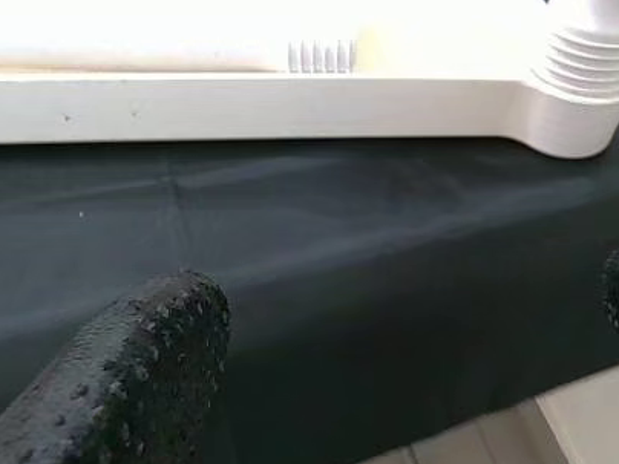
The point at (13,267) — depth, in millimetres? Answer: 232 mm
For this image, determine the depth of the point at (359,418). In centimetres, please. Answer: 26.4 cm
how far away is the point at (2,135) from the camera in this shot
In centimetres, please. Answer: 27.6 cm
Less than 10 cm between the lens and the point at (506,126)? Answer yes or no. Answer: no
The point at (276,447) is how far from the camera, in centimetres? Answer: 25.8 cm
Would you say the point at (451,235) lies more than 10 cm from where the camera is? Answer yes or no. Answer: yes
